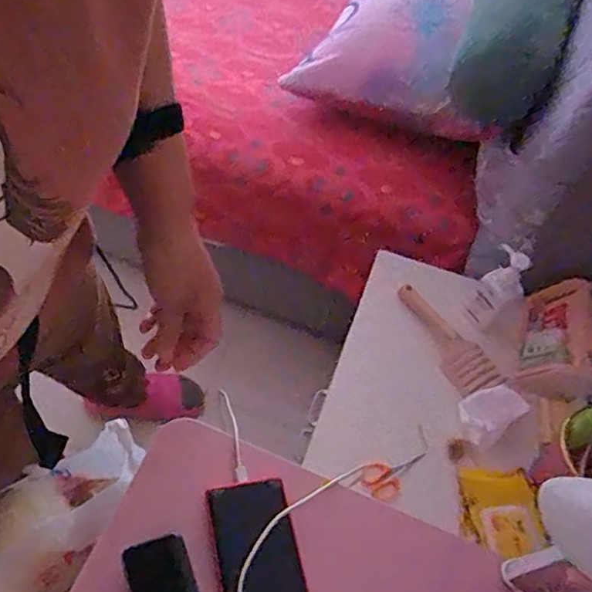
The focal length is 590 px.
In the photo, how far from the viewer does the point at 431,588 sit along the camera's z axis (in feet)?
1.719

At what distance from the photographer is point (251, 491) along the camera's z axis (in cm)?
55.3

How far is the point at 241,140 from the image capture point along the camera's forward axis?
3.953ft

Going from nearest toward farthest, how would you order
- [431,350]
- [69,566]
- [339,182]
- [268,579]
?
[268,579]
[69,566]
[431,350]
[339,182]

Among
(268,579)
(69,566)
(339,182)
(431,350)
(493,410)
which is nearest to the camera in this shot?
(268,579)

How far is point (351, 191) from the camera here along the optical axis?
1.162 meters

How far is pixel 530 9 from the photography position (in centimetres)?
108.8

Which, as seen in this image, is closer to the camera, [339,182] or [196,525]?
[196,525]

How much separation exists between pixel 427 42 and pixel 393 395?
704 mm

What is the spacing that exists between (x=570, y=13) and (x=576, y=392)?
61.5 centimetres

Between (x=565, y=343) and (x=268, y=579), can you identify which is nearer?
(x=268, y=579)

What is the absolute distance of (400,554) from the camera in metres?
0.538

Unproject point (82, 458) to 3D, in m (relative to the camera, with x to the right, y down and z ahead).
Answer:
(-0.286, 0.219, 0.752)

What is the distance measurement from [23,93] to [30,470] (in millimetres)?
599

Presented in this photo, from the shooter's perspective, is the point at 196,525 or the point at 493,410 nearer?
the point at 196,525

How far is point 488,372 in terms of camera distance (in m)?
0.934

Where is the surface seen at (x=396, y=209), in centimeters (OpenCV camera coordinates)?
(18.1, -15.8, 114.0)

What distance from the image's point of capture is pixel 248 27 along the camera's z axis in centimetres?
142.6

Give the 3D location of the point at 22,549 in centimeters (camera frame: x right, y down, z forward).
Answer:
(-34.0, 31.7, 68.6)

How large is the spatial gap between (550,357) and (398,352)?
0.220m

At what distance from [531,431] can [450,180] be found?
47.2 centimetres

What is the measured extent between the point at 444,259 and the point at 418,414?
13.28 inches

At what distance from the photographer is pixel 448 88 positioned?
3.757ft
